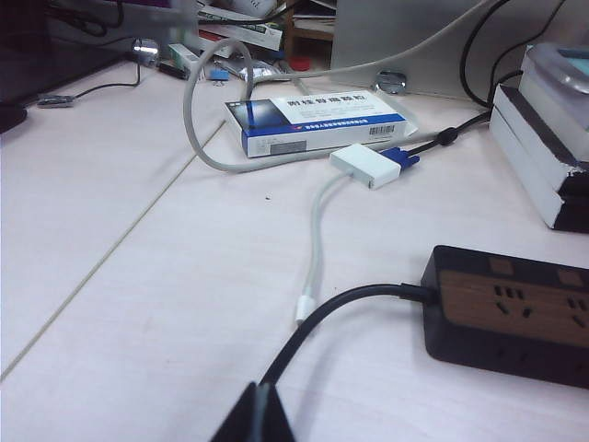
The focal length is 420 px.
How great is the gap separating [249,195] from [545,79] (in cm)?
32.6

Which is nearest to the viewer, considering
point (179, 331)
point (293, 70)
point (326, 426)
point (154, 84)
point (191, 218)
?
point (326, 426)

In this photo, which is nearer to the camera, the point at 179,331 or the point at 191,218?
the point at 179,331

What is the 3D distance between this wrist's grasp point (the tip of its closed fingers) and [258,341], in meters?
0.161

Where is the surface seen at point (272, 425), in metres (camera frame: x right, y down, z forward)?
(-0.006, 0.039, 0.079)

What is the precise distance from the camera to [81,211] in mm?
340

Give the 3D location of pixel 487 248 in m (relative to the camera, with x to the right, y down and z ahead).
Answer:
(0.148, 0.021, 0.336)

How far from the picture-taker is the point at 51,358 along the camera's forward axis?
23.4 cm

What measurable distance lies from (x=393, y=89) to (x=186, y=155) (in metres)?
0.324

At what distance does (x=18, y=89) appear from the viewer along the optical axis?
0.499 meters

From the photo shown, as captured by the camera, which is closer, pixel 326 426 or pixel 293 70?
pixel 326 426

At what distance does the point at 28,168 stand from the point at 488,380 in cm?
40.9

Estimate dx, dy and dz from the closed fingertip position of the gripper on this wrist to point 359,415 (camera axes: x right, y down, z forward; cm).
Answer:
(3.9, 6.3, 12.4)

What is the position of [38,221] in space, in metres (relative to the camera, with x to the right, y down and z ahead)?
(-0.205, -0.001, 0.326)

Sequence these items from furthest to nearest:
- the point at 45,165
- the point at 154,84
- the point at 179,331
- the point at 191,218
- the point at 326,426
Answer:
1. the point at 154,84
2. the point at 45,165
3. the point at 191,218
4. the point at 179,331
5. the point at 326,426

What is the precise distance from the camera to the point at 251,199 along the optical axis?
1.213 ft

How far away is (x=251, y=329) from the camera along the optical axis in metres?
0.258

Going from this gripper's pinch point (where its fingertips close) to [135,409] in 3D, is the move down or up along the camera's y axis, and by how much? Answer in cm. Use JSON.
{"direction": "down", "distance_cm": 5.7}

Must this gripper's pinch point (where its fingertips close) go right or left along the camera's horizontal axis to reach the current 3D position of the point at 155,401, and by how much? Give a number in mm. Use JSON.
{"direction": "left", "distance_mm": 67}

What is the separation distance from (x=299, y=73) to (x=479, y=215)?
1.159 ft

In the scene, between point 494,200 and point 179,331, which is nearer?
point 179,331

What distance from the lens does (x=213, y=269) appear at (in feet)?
0.976

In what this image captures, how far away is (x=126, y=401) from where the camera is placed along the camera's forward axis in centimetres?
21.7

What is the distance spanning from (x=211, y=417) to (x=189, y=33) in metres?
0.564

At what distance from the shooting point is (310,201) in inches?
14.69

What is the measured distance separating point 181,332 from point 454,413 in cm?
16.0

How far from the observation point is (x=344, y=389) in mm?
230
